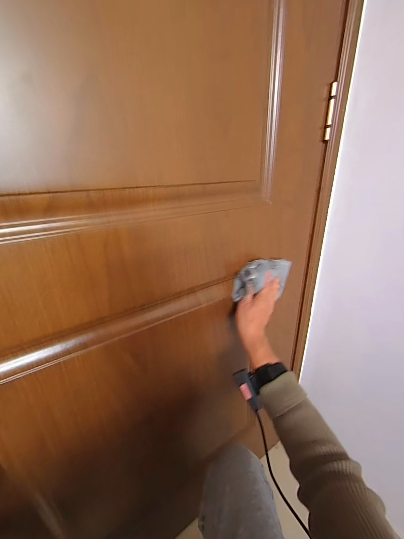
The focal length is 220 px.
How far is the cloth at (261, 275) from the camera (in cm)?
49.9
